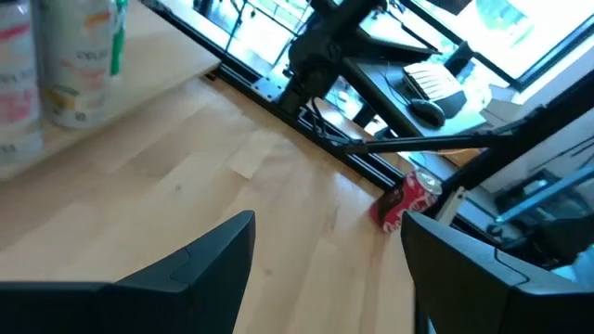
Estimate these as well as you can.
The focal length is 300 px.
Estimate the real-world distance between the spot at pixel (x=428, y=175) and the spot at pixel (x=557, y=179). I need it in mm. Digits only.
3201
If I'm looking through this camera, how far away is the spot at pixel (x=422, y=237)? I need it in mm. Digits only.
90
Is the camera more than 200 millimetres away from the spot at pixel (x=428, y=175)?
Yes
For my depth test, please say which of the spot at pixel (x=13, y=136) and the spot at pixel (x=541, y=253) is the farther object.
spot at pixel (x=541, y=253)
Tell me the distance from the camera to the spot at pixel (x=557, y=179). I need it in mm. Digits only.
2810
